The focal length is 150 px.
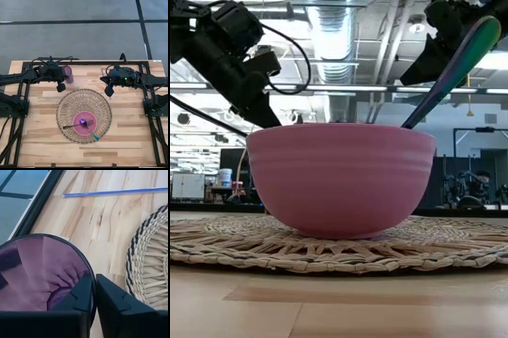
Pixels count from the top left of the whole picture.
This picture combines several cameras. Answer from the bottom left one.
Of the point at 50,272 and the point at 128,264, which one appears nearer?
the point at 50,272

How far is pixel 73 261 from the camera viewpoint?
0.122 metres

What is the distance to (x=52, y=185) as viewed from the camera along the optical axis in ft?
1.331

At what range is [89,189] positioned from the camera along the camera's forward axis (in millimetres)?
384

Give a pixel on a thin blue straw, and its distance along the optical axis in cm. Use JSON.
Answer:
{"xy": [123, 191], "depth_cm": 36.3}

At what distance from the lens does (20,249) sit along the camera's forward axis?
0.130 metres

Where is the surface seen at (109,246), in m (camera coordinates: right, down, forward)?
(0.049, -0.014, 0.298)

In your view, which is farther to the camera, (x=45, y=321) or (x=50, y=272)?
(x=50, y=272)

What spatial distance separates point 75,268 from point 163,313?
0.091 meters

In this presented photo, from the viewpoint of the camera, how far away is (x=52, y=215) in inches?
14.24

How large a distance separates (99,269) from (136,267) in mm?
64

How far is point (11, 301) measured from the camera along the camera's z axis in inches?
5.04

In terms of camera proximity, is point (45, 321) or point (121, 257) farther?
point (121, 257)

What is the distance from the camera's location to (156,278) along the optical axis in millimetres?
252

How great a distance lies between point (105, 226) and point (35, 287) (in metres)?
0.226

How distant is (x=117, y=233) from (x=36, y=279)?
21.7cm

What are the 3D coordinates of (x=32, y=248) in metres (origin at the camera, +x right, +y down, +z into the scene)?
(-0.045, -0.005, 0.131)

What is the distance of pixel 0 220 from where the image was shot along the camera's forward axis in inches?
65.43
